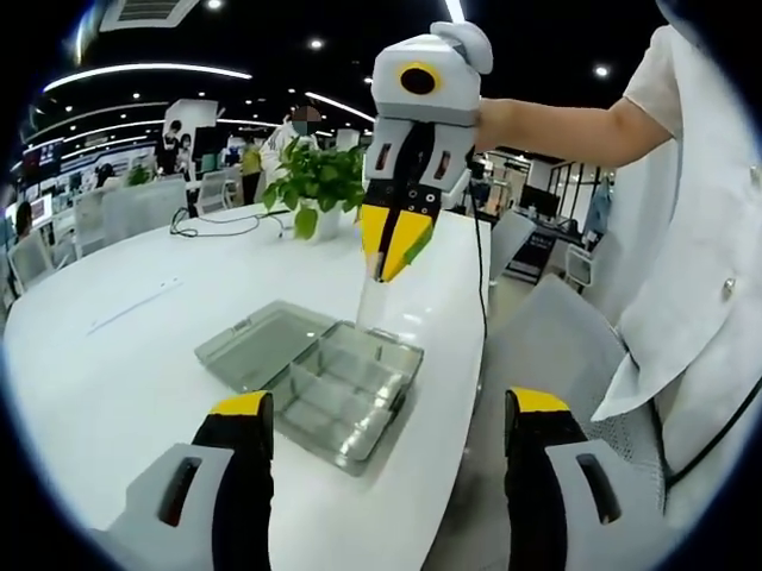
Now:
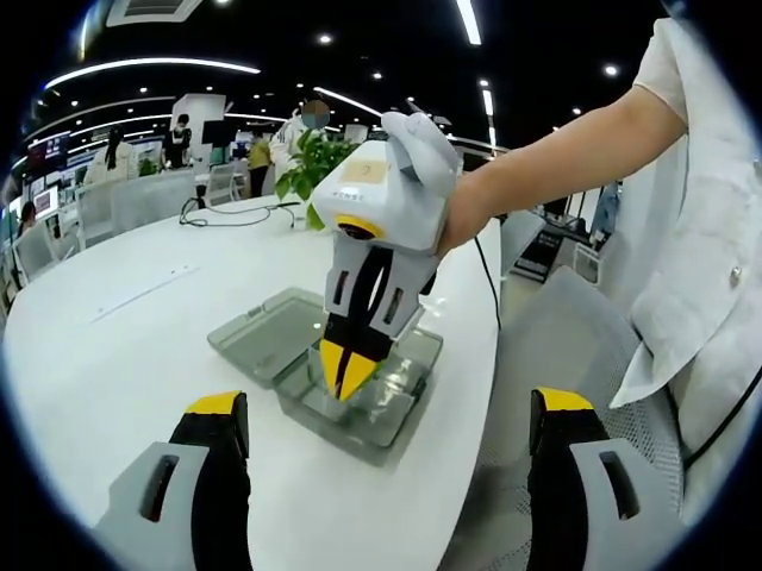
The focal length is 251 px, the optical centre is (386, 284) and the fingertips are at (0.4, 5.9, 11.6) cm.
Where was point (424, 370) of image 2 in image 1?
[403, 383]
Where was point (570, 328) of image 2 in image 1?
[556, 340]
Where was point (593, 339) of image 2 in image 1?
[578, 352]
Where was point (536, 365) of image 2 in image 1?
[521, 377]
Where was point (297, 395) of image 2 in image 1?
[279, 408]
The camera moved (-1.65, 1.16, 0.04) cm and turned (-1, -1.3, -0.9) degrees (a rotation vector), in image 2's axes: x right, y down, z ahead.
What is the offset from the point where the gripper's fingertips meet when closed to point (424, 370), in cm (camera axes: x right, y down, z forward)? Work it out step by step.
In image 1: (403, 383)
Lens distortion: small
With the camera's turn undone = (403, 383) rotated by (1, 1.3, 0.9) degrees = (407, 378)
Shift in x = 407 - 424 = -17 px
Pixels from centre = 407 - 386 = 21 px
Depth = (focal length × move right - pixels from centre × move ahead) / shift = (251 × (-1.65) - 21 × 0.04) / (-17) = (-414.15 - 0.84) / (-17) = -414.99 / (-17) = 24.4 cm
Right of the camera ≈ 3.9 cm
Down from the camera ≈ 8.8 cm
Offset = (right, down, depth) - fingertips = (3.9, 8.8, 24.4) - (0.4, 5.9, 11.6) = (3.5, 2.9, 12.8) cm
If I closed now, would that point be between the fingertips? no
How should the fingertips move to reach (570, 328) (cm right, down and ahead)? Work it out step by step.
In image 1: (556, 340)
Lens distortion: too large to triangulate
Depth by eye ≈ 24.2 cm
Right of the camera ≈ 22.4 cm
Down from the camera ≈ 5.5 cm
Offset = (right, down, depth) - fingertips = (22.4, 5.5, 24.2) - (0.4, 5.9, 11.6) = (22.0, -0.4, 12.6) cm
If I closed now, would that point be between the fingertips? no
